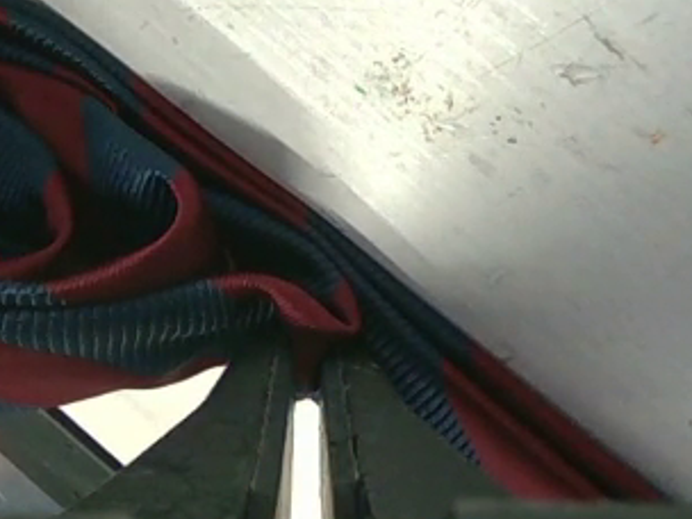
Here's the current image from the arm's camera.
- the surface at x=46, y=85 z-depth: 13.4 cm
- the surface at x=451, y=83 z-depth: 9.9 cm
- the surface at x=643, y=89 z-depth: 8.5 cm
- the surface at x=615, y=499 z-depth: 13.0 cm
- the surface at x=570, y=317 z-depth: 11.5 cm
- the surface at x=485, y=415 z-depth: 12.7 cm
